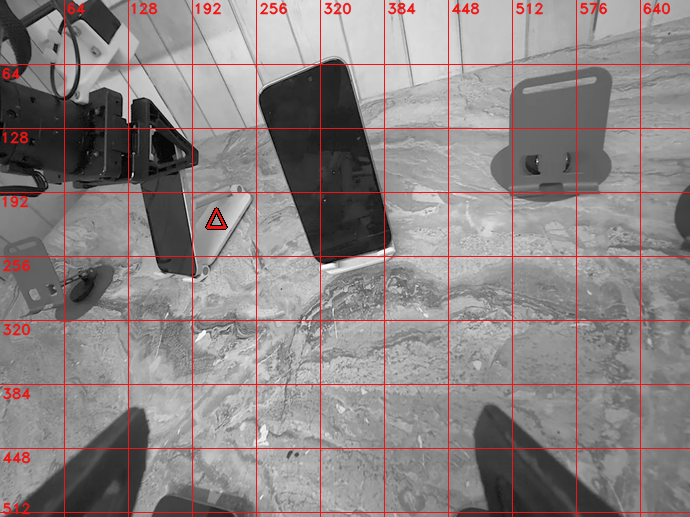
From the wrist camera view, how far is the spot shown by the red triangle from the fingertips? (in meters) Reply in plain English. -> Distance from the claw tips to the spot shown by the red triangle is estimated at 0.366 meters.
